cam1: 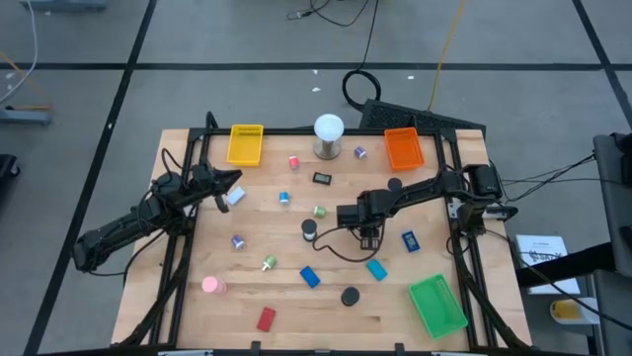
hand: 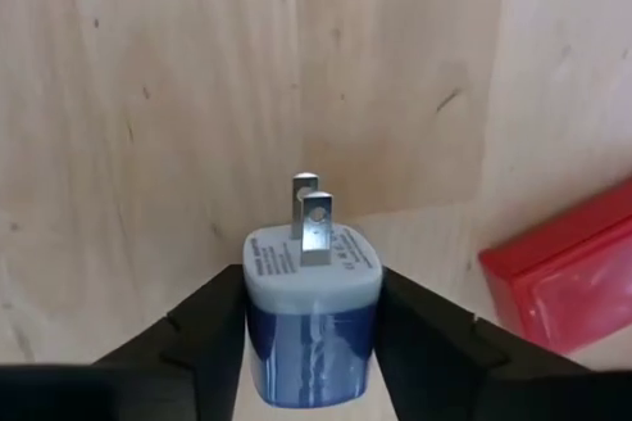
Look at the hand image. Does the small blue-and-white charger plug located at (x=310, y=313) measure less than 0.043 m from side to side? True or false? True.
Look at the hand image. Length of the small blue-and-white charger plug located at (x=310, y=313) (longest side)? Roughly 0.053 m.
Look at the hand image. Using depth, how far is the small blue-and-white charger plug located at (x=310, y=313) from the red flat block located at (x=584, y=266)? Roughly 0.077 m.
